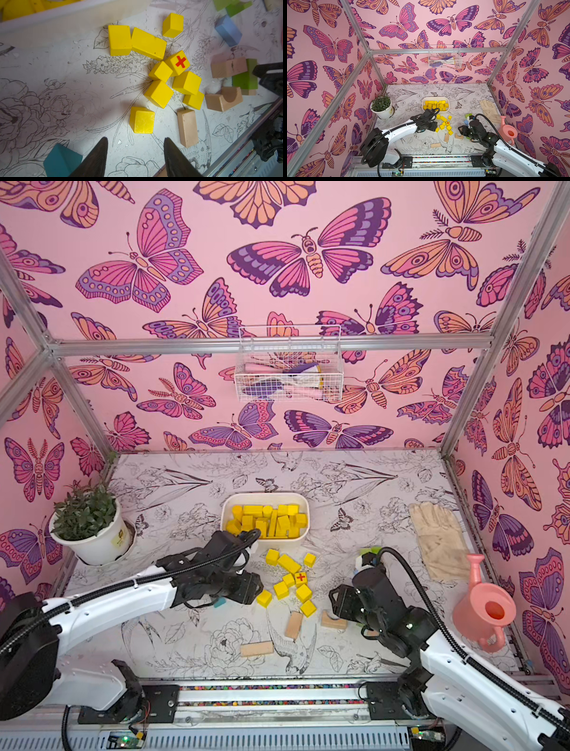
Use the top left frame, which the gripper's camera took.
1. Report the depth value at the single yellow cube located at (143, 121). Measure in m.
Approx. 0.141 meters
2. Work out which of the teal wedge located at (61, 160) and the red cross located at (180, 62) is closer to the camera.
The teal wedge
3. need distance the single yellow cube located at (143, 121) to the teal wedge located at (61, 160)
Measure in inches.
Approx. 4.4 inches
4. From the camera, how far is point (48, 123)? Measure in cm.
Approx. 13.6 centimeters
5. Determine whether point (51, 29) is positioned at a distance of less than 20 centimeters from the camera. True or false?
True
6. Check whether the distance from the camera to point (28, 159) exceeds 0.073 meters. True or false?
True
